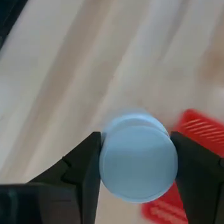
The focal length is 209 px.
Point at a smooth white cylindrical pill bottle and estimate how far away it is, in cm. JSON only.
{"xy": [137, 156], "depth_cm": 9.3}
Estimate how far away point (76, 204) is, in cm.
6.0
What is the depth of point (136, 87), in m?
0.259
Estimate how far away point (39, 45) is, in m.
0.257
